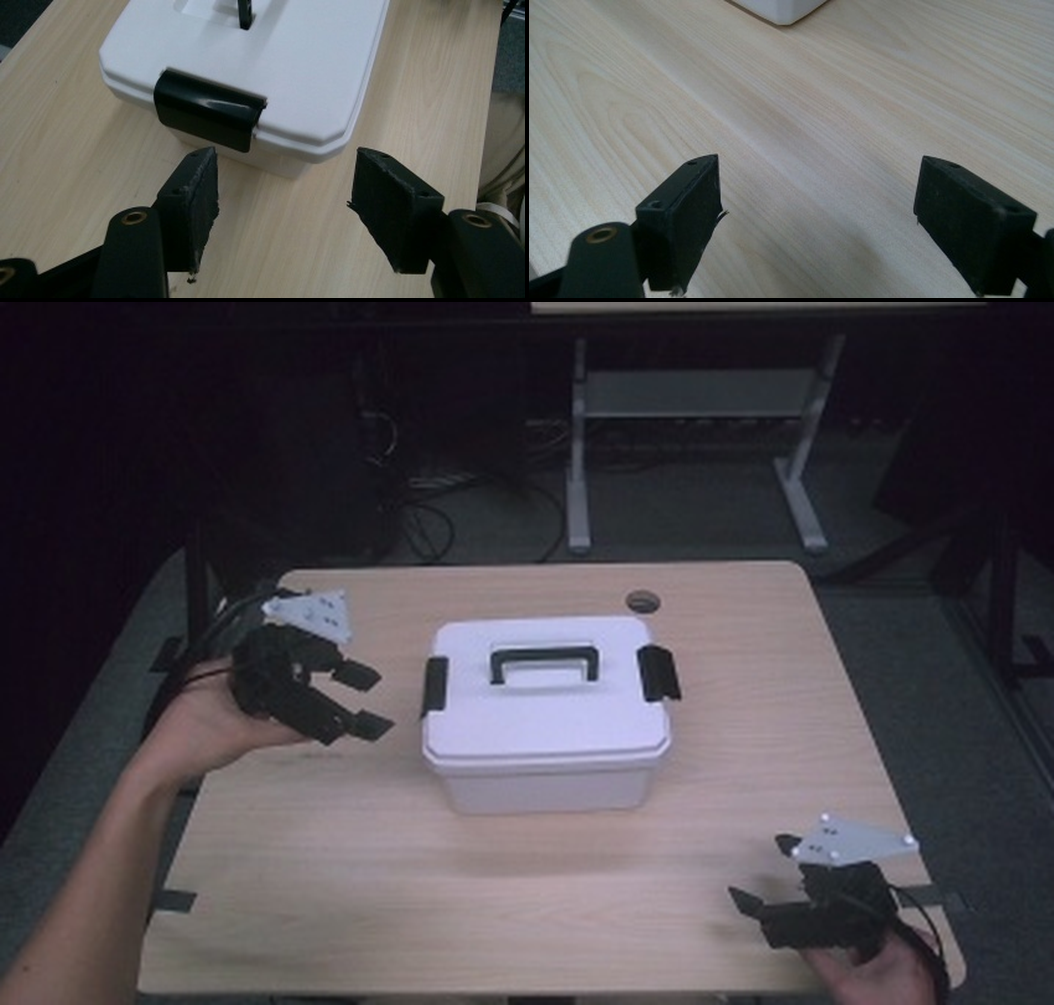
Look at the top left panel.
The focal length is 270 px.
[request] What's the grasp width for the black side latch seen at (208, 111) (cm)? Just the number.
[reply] 3.7
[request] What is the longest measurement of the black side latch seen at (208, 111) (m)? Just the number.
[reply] 0.068
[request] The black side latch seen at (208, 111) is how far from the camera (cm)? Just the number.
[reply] 16.4
